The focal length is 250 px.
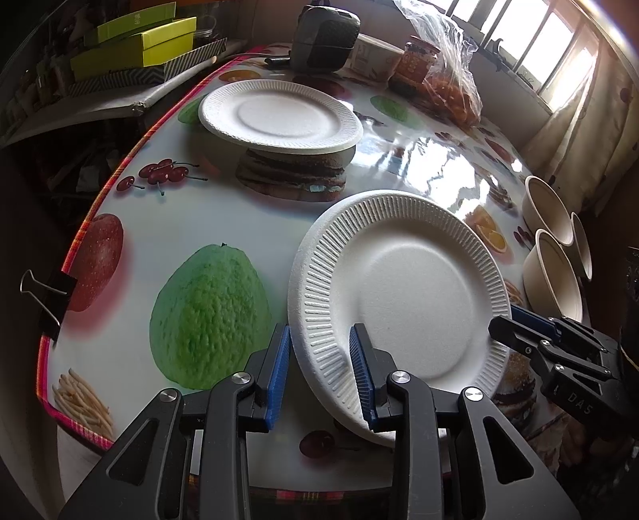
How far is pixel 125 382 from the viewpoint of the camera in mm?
98

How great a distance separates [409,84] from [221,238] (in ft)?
1.507

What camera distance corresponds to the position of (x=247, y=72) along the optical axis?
28.2 centimetres

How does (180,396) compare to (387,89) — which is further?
(387,89)

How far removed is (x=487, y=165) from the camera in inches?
12.88

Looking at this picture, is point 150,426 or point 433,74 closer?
point 150,426

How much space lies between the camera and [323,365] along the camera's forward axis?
0.371 feet

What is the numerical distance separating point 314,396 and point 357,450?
4.3cm

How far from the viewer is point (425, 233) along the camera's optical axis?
0.582ft

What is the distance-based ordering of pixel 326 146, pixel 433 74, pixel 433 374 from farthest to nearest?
pixel 433 74 → pixel 326 146 → pixel 433 374

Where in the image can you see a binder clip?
(48, 296)

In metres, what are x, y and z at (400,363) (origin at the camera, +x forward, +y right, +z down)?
(0.134, 0.049, 0.057)

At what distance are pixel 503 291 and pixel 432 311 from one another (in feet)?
0.242

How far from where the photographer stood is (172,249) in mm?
141

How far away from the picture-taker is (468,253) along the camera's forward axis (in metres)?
0.175

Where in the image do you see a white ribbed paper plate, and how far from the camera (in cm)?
(403, 296), 15.3 cm

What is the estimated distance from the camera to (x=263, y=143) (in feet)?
0.575

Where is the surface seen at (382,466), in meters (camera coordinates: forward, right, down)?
(0.108, 0.039, 0.119)

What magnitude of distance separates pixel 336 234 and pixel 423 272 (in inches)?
2.79
